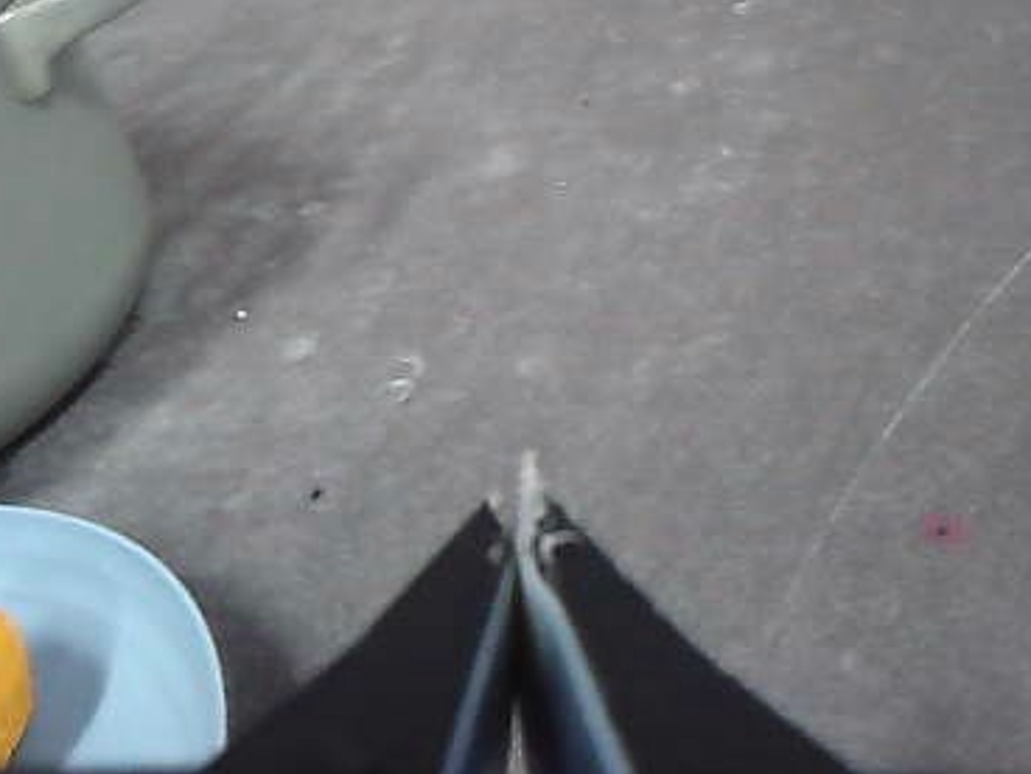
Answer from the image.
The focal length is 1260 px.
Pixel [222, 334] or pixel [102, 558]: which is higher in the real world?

pixel [102, 558]

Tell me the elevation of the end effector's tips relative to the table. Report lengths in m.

approximately 0.123 m

